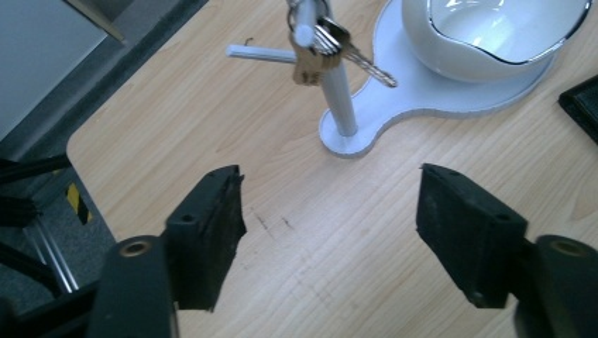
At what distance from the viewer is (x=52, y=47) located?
3.678 feet

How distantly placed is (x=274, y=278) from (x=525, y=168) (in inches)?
9.95

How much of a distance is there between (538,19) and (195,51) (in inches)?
14.65

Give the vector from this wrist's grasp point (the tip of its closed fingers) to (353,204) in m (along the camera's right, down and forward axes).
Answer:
(0.043, 0.028, 0.187)

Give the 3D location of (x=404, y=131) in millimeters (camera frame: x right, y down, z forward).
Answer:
(105, -38, 305)

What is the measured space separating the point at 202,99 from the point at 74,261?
1104mm

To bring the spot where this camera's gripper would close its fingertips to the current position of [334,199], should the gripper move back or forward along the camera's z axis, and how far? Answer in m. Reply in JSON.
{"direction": "forward", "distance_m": 0.193}

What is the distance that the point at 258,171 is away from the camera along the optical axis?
0.335 metres

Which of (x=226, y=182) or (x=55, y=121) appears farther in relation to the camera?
(x=55, y=121)

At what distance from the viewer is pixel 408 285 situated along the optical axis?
271 millimetres

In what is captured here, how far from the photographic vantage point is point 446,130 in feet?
0.969

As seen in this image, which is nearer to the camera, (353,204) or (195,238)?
(195,238)

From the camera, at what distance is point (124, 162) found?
0.385 m

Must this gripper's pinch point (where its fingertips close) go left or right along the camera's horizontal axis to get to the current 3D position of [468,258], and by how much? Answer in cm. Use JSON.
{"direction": "right", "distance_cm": 3.3}

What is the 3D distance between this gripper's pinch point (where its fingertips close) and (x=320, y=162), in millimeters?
207

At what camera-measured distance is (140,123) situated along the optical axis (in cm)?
39.4

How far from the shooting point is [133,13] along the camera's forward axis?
1.314 meters

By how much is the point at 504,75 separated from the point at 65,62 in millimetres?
1471

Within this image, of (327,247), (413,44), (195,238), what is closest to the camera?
(195,238)

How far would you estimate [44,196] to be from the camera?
1.210 metres

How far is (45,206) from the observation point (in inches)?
47.65

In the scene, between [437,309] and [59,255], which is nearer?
[437,309]

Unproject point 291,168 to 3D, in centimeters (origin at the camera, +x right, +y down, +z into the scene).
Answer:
(-0.8, -0.1, 32.6)

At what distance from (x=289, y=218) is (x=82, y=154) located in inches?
11.98

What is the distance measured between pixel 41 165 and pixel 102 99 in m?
0.345

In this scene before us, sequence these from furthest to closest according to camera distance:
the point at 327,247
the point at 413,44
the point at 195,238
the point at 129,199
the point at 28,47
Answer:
the point at 28,47
the point at 129,199
the point at 327,247
the point at 413,44
the point at 195,238

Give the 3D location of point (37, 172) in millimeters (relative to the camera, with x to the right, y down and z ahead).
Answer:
(-931, 11, 1079)
